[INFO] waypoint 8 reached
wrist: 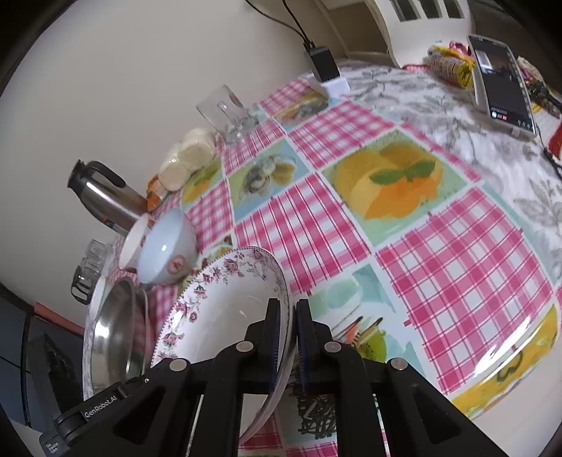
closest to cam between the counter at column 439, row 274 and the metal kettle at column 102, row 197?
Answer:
the counter
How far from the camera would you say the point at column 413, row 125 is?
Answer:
19.5 centimetres
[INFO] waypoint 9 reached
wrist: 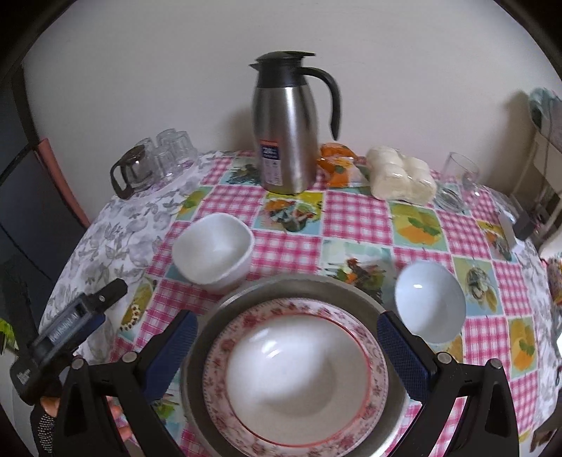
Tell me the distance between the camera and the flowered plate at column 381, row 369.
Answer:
17.5 centimetres
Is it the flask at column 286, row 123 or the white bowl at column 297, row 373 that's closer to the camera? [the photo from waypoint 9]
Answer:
the white bowl
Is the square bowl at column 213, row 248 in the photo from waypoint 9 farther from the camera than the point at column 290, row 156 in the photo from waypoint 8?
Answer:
yep
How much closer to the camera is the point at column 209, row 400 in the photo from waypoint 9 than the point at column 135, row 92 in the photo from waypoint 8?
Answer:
21.1 centimetres
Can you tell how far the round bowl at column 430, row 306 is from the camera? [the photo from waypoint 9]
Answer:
24.5 centimetres
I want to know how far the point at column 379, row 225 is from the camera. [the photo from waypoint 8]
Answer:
17.0 centimetres
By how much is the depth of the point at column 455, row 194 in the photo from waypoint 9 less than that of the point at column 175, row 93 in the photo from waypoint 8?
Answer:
7.8 centimetres
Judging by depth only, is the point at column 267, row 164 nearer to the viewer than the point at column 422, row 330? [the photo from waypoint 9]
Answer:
nope
